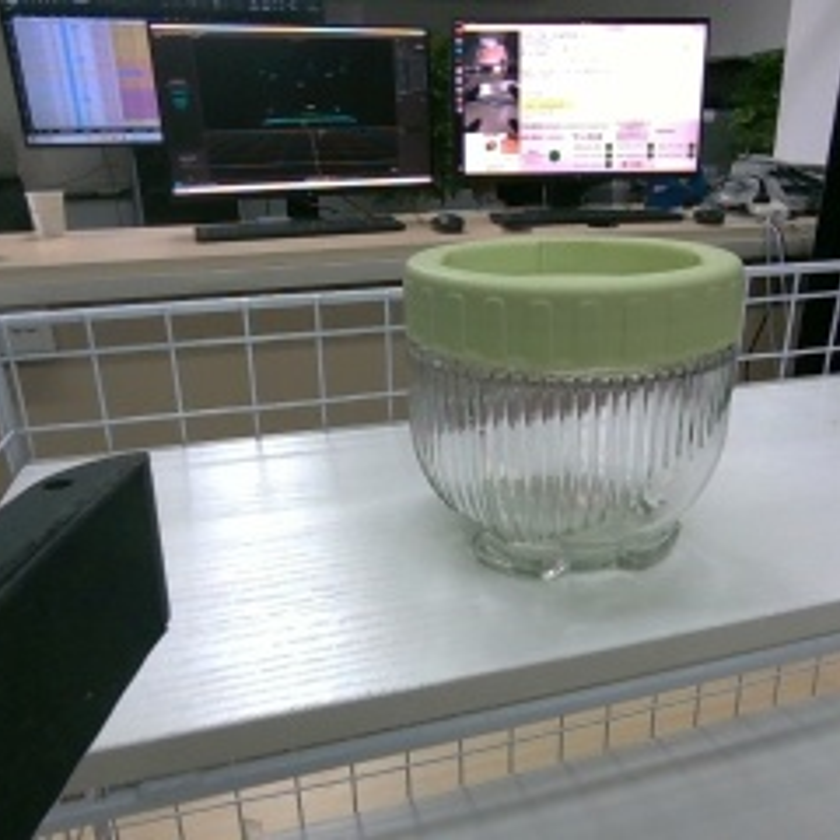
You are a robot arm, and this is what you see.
Which edge of the photo, left or right, is the jar farther from?
Answer:
left
If a spotlight crossed the photo starting at the left edge, would it light the jar before or after lighting the centre?
Answer:
after
